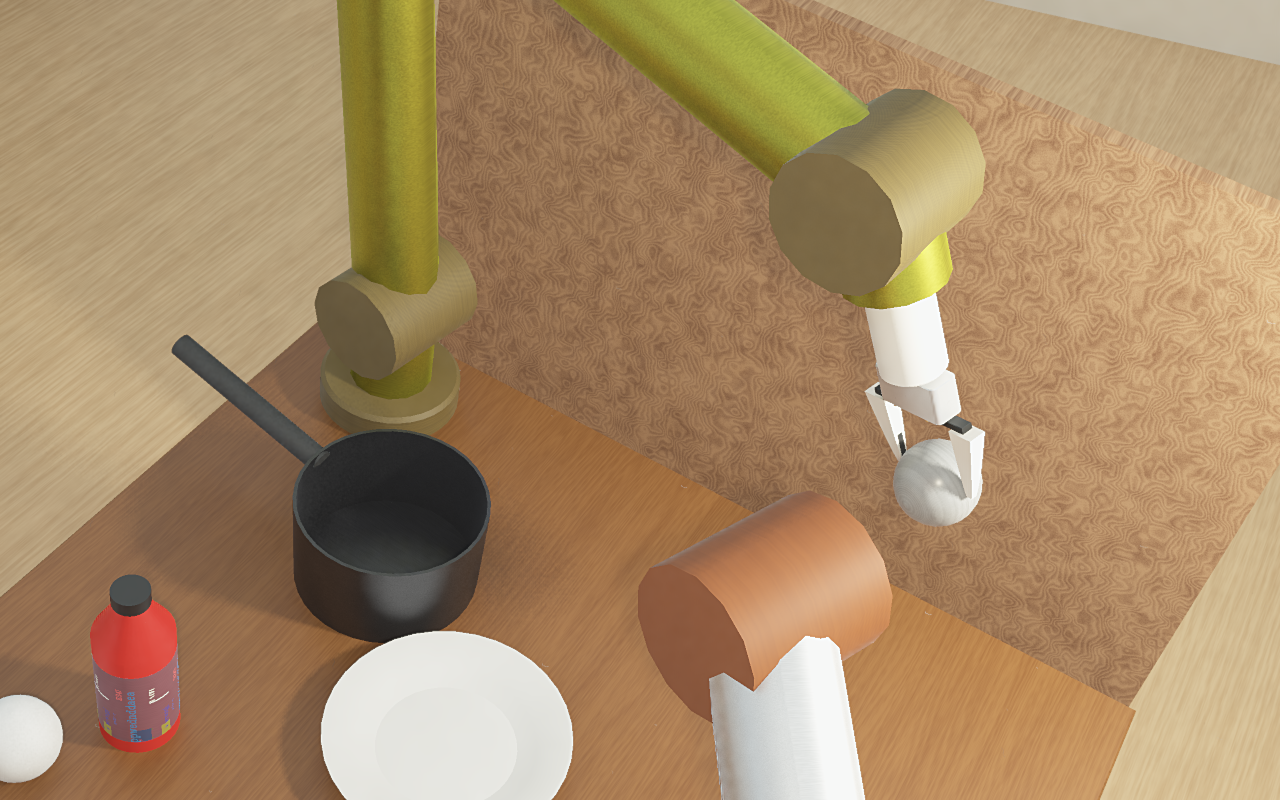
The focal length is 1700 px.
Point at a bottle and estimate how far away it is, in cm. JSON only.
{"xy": [135, 668], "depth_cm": 128.7}
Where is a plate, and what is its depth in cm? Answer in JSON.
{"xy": [446, 723], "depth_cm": 142.6}
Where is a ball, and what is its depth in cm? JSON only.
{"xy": [932, 484], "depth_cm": 126.1}
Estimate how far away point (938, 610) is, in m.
1.61
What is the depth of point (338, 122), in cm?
306.7
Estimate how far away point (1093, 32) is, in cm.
373.6
